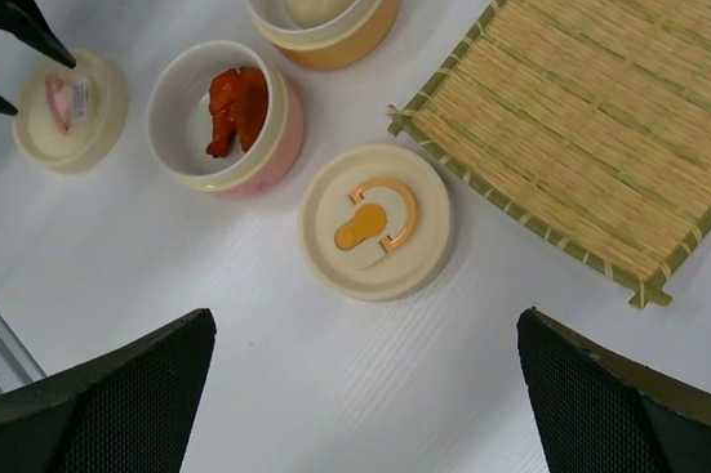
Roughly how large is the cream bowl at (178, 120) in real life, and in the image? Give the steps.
Actual size ≈ 12.2 cm
Edge pixels: (169, 65), (281, 177)
Size in pixels = √((281 − 169)² + (177 − 65)²) = 158 px
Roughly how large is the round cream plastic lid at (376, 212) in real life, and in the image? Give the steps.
Actual size ≈ 11.5 cm
Edge pixels: (376, 143), (376, 300)
Size in pixels = 300 − 143 = 157 px
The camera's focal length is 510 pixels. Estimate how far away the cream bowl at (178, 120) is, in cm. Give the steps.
Depth = focal length × actual size ÷ size in pixels = 510 × 12.2 ÷ 158 = 39.4 cm
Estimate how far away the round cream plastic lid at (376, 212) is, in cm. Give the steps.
Depth = focal length × actual size ÷ size in pixels = 510 × 11.5 ÷ 157 = 37.4 cm
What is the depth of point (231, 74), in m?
0.390
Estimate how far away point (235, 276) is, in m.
0.408
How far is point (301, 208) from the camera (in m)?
0.381
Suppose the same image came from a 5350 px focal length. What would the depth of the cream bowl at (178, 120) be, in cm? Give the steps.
Depth = focal length × actual size ÷ size in pixels = 5350 × 12.2 ÷ 158 = 413.1 cm
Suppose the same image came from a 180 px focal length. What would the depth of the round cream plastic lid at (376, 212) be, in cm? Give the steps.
Depth = focal length × actual size ÷ size in pixels = 180 × 11.5 ÷ 157 = 13.2 cm
